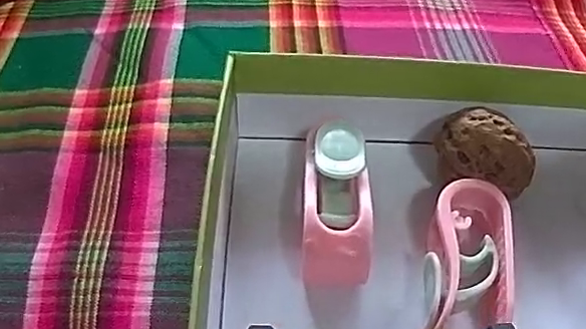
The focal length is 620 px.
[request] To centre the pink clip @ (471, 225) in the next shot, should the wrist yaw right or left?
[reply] right
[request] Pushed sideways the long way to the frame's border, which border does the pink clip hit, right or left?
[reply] left
